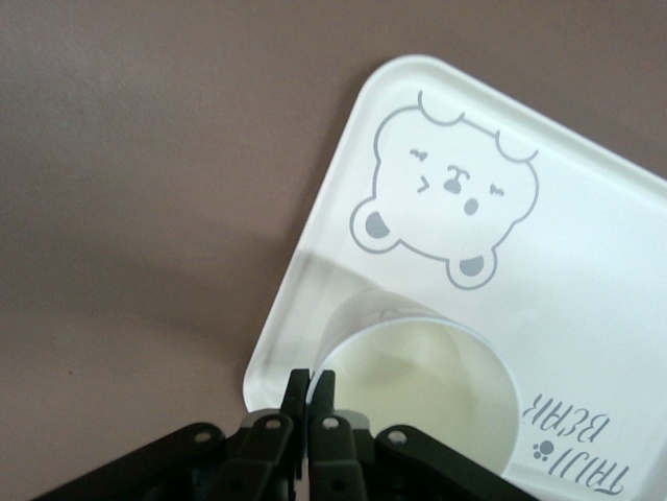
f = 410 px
Question: Tell me the distance from the viewpoint to pixel (513, 182). I need it in cm. A rough figure will do.
Answer: 23 centimetres

Question: At which pixel can you see the tray, and how far away, in cm?
Answer: (583, 271), 25 centimetres

Question: What is the depth value of pixel (102, 46)? I need it in cm. A rough figure will do.
Answer: 19 centimetres

Question: At which pixel can you see the cup wall, and how far away, in cm?
Answer: (438, 376), 20 centimetres

